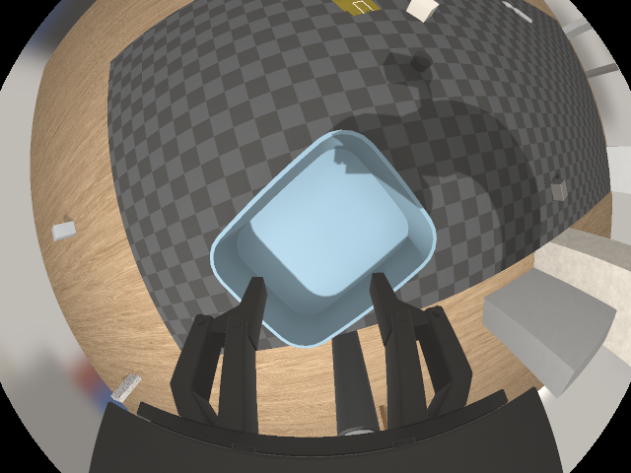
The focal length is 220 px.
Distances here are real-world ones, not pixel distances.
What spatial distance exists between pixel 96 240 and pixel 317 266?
7.237 ft

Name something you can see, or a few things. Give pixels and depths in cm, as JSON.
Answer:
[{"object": "cap", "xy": [421, 61], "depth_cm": 17.7}, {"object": "cube", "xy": [419, 16], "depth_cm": 16.6}, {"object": "block", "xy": [554, 189], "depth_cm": 20.5}, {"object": "bin", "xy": [325, 238], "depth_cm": 23.8}]

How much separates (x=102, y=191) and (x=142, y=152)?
179.3 centimetres

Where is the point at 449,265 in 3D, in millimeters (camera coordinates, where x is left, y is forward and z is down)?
(-175, 244, 38)

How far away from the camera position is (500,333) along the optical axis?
1.03 meters

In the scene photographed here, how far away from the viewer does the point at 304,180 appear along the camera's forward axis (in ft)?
0.74

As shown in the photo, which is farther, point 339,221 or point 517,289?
point 517,289

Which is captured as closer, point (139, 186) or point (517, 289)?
point (139, 186)

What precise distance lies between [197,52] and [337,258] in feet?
1.13

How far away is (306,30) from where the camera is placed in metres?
0.19

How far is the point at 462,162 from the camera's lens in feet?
0.71

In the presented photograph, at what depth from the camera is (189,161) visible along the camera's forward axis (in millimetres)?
225

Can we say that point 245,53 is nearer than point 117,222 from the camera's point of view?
Yes

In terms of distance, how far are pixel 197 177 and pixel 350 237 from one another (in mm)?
196

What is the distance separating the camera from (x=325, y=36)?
18.9cm

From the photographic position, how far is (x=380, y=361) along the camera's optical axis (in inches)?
53.02

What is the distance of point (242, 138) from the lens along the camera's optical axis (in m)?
0.22

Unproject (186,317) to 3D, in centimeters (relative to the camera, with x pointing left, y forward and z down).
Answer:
(19.4, 27.0, 12.2)
